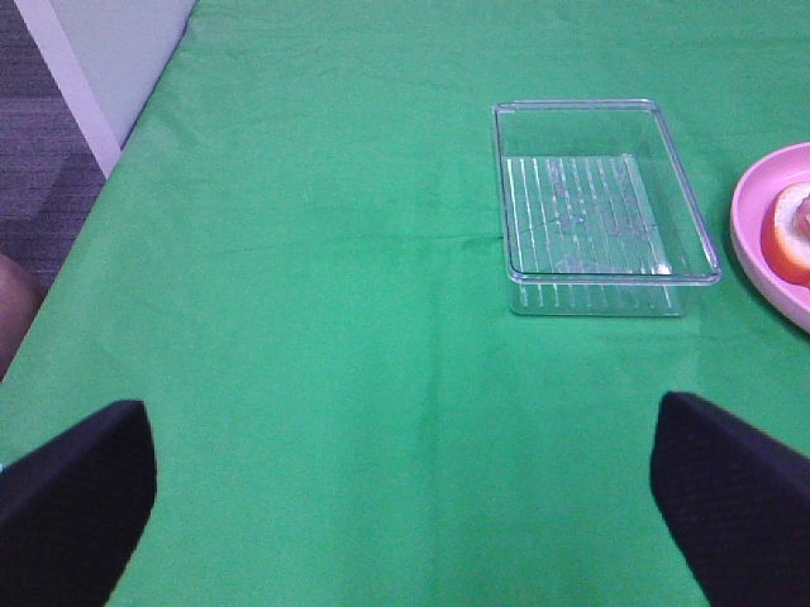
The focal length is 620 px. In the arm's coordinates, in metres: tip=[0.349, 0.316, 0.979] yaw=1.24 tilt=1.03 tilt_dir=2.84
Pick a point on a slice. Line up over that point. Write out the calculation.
Slice: at (786, 243)
Where the gripper would land: below the image
Offset right in the image ~ 0.268 m
Offset up in the image ~ 0.244 m
Image right, in the arm's axes = (cos(yaw), sin(yaw)) = (cos(1.24), sin(1.24)) = (0.325, 0.946)
Image up, in the arm's axes = (-sin(yaw), cos(yaw)) = (-0.946, 0.325)
Move = offset right * image right + offset up * image up = 0.268 * (0.325, 0.946) + 0.244 * (-0.946, 0.325) = (-0.144, 0.333) m
Goal = tip + move = (0.349, 0.316) + (-0.144, 0.333) = (0.205, 0.649) m
Length of the move = sqrt((-0.144)**2 + 0.333**2) = 0.363 m
Lined up before moving (within 0.02 m)? 0.363 >= 0.02, so no
